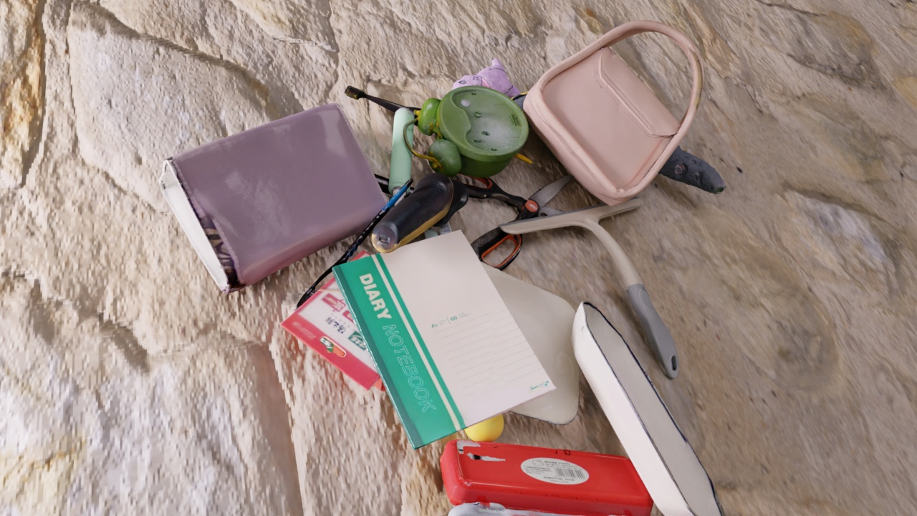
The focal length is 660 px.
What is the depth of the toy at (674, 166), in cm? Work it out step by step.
Opposite edges: (522, 93), (724, 190)
True size across the line of sight ≈ 31.4 cm
Size in the image = sqrt((724 - 522)^2 + (190 - 93)^2) = 224 px
Distance from the camera = focal length * true size / size in the image = 660 * 31.4 / 224 = 92.5 cm
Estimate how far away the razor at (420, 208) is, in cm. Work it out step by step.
Opposite edges: (377, 252), (455, 181)
True size across the line of sight ≈ 11.6 cm
Size in the image = sqrt((455 - 377)^2 + (252 - 181)^2) = 105 px
Distance from the camera = focal length * true size / size in the image = 660 * 11.6 / 105 = 72.9 cm
